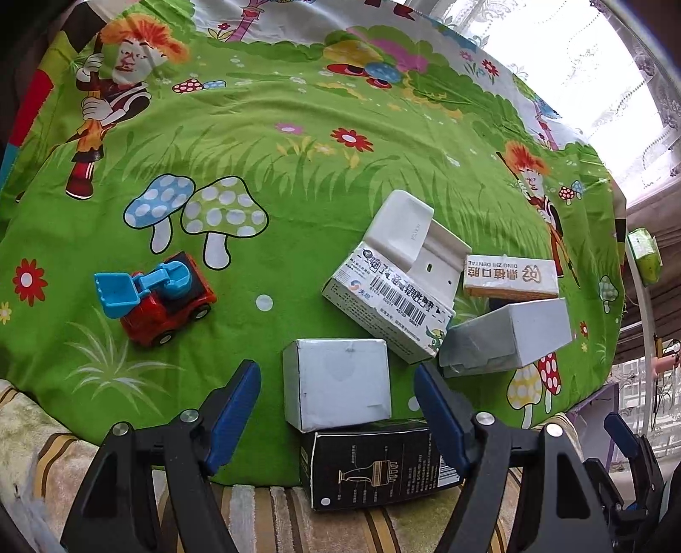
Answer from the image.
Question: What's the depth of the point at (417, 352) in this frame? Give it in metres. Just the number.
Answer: 0.142

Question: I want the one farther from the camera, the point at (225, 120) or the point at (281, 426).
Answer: point at (225, 120)

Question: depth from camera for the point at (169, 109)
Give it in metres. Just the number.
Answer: 0.164

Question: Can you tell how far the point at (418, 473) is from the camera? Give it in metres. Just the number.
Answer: 0.099

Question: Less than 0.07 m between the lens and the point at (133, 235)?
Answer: Nope

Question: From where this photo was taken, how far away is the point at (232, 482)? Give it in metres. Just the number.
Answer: 0.107

